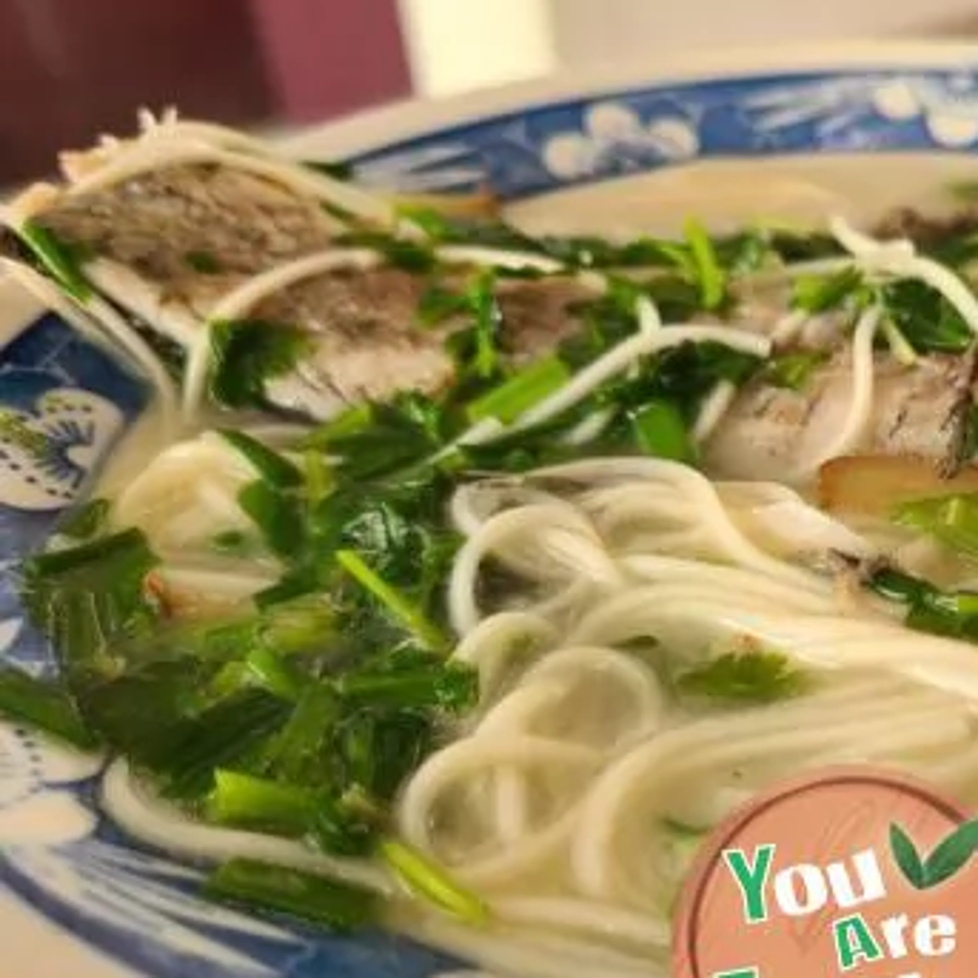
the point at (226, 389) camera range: 0.461 meters
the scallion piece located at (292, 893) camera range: 0.355 meters
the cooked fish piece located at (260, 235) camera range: 0.478 meters
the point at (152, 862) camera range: 0.360 meters
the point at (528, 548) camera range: 0.423 meters
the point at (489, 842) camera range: 0.377 meters
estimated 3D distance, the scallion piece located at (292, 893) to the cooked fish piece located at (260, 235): 0.160 meters
